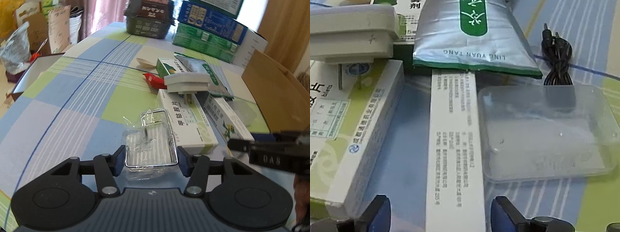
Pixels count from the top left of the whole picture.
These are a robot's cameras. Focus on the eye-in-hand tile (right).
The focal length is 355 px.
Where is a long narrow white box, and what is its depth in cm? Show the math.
Location: (454, 166)
Opposite edges: (427, 173), (483, 173)
Size in pixels = 483 − 427 = 56 px
True size ≈ 2.6 cm
Depth = focal length × true size / size in pixels = 355 × 2.6 / 56 = 16.5 cm
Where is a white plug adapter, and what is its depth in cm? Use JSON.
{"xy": [347, 34], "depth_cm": 19.7}
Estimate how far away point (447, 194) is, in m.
0.16
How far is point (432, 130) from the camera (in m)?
0.18
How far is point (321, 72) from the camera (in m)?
0.24
